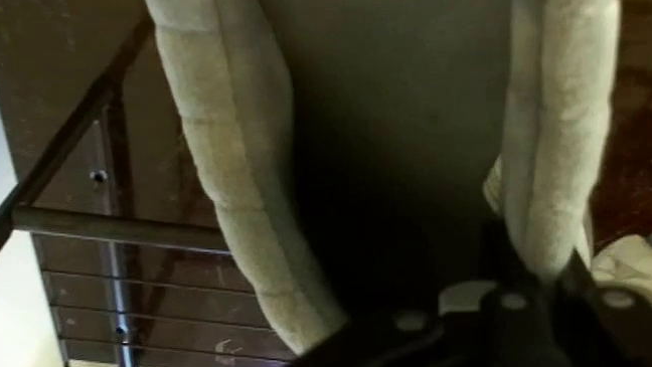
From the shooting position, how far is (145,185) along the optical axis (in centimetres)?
60.7

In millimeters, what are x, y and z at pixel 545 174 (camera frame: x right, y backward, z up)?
(40, -132, 2)

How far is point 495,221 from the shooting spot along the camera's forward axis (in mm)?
158

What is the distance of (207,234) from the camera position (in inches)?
16.64

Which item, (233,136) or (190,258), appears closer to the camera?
(233,136)

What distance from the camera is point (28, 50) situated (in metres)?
0.538

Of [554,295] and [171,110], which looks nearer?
[554,295]

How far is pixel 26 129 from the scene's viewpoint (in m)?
0.581

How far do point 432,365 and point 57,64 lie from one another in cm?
48.6

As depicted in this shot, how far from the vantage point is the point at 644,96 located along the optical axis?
19.66 inches

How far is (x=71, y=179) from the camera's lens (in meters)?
0.581

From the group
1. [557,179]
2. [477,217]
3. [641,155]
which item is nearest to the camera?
[557,179]

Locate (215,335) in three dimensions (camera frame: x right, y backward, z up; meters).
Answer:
(-0.103, -0.715, -0.145)

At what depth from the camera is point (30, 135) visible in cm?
58.3

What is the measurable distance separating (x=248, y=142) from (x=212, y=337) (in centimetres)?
59.6

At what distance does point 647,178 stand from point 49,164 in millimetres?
420

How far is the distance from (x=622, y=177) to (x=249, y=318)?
35.7 centimetres

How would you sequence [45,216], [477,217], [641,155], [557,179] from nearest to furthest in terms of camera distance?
[557,179]
[477,217]
[45,216]
[641,155]

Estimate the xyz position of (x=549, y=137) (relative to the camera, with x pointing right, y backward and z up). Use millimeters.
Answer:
(40, -129, 8)

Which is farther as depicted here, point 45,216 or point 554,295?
point 45,216

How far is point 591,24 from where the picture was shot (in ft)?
0.385

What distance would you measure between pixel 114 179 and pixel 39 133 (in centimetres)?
6.4

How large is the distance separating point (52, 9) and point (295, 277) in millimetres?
418
